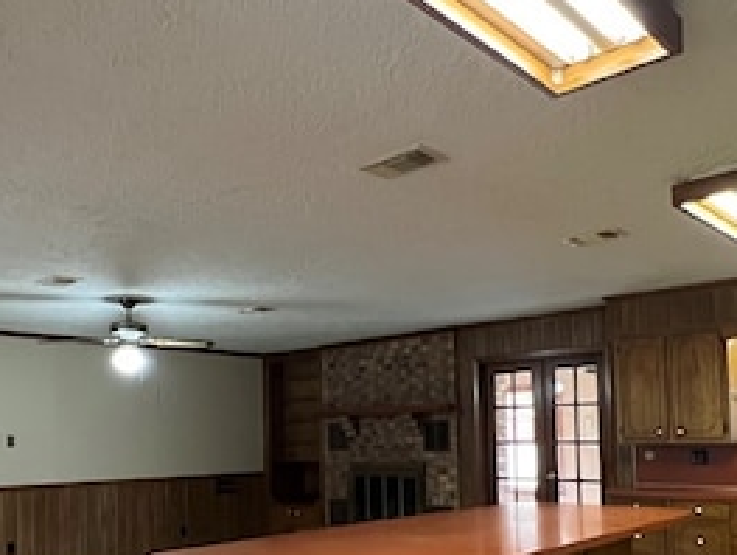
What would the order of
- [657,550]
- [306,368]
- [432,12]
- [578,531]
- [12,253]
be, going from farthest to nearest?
[306,368]
[657,550]
[12,253]
[578,531]
[432,12]

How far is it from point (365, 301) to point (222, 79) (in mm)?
3662

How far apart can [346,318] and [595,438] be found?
2.35m

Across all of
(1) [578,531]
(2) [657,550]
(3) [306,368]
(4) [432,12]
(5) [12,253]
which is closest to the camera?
(4) [432,12]

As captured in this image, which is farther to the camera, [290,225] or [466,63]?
[290,225]

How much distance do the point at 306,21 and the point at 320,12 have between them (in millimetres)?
52

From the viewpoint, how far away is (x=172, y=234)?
390 cm

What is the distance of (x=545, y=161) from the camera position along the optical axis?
3.10 m

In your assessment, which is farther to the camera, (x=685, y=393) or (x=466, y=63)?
(x=685, y=393)

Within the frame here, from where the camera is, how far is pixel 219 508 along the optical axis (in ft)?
27.9

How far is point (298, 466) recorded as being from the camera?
901cm

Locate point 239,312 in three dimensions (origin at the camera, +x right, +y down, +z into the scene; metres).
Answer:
(-1.09, 0.32, 6.24)

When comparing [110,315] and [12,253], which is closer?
[12,253]

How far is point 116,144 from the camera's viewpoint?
277cm

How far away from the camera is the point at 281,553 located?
2.77 m

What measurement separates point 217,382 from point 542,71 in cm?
729

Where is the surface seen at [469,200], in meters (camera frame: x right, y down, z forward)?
(0.43, -0.31, 3.53)

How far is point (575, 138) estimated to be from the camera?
289cm

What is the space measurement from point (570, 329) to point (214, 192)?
4.13m

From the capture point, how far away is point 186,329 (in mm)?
7179

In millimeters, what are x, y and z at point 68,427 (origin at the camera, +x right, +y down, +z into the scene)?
(-3037, 1523, 7295)

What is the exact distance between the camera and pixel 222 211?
3.58m

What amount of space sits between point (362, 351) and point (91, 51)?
6.38 m
